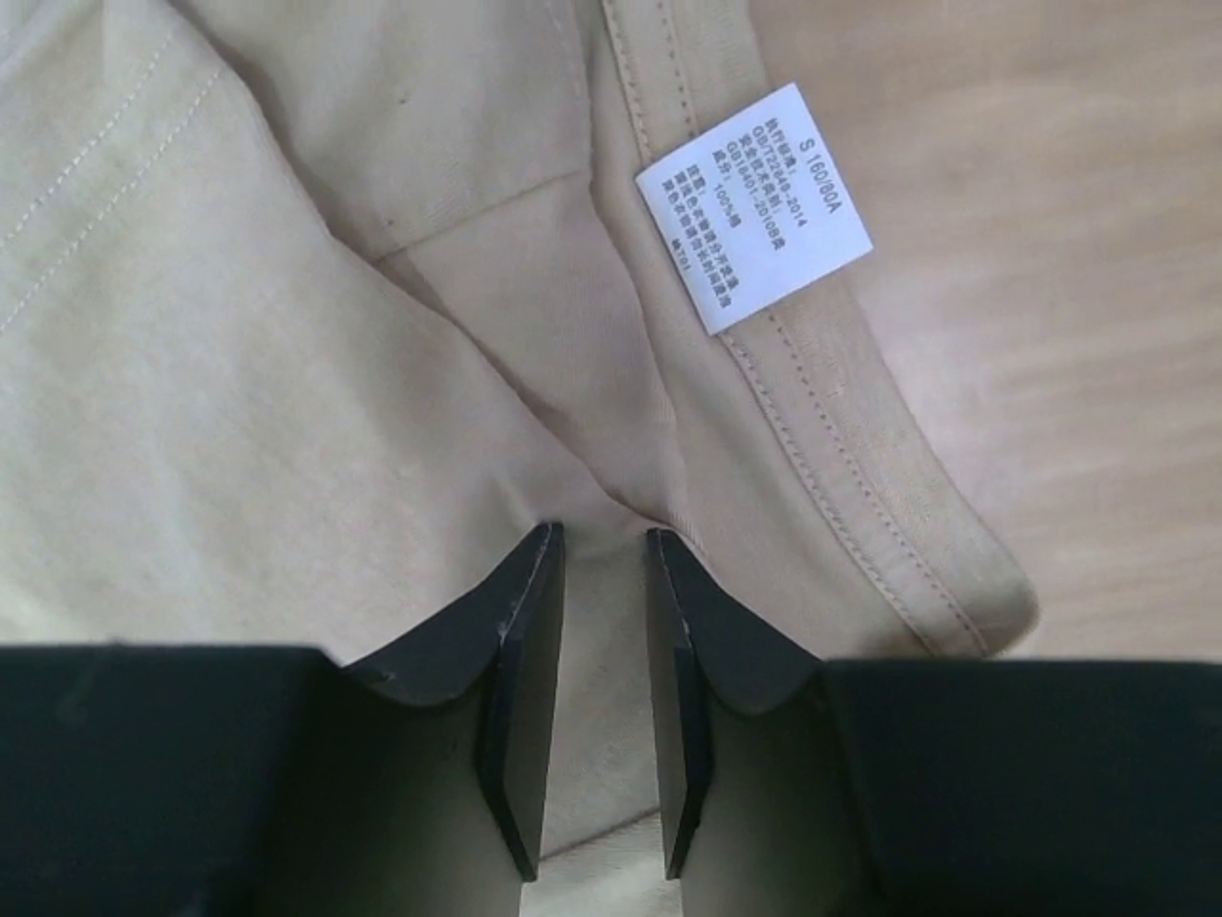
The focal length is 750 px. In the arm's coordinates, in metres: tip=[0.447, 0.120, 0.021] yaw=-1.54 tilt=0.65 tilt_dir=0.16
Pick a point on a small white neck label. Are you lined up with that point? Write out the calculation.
Small white neck label: at (753, 211)
Where the gripper would land if lowered straight down: (599, 548)
Offset right in the image ≈ 0.026 m
Offset up in the image ≈ 0.064 m
Image right, in the arm's axes = (cos(yaw), sin(yaw)) = (cos(-1.54), sin(-1.54)) = (0.031, -1.000)
Image up, in the arm's axes = (-sin(yaw), cos(yaw)) = (1.000, 0.031)
Move = offset right × image right + offset up × image up = 0.026 × (0.031, -1.000) + 0.064 × (1.000, 0.031) = (0.065, -0.024) m
Target = tip + move = (0.447, 0.120) + (0.065, -0.024) = (0.512, 0.096) m
Length of the move = √(0.065² + (-0.024)²) = 0.069 m
Lined up (within 0.02 m)? 0.069 ≥ 0.02, so no
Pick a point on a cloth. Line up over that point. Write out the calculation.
Cloth: at (350, 319)
Where the gripper would land if lowered straight down: (599, 548)
Offset right in the image ≈ -0.048 m
Offset up in the image ≈ 0.044 m
Image right, in the arm's axes = (cos(yaw), sin(yaw)) = (cos(-1.54), sin(-1.54)) = (0.031, -1.000)
Image up, in the arm's axes = (-sin(yaw), cos(yaw)) = (1.000, 0.031)
Move = offset right × image right + offset up × image up = -0.048 × (0.031, -1.000) + 0.044 × (1.000, 0.031) = (0.043, 0.049) m
Target = tip + move = (0.447, 0.120) + (0.043, 0.049) = (0.490, 0.169) m
Length of the move = √(0.043² + 0.049²) = 0.065 m
Lined up before the move (within 0.02 m)? 0.065 ≥ 0.02, so no
